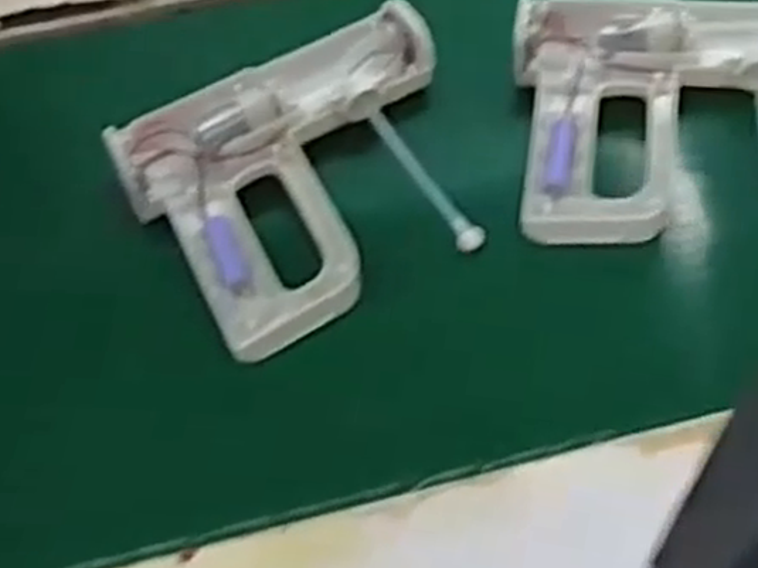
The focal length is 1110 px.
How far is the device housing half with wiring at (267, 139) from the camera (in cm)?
68.5
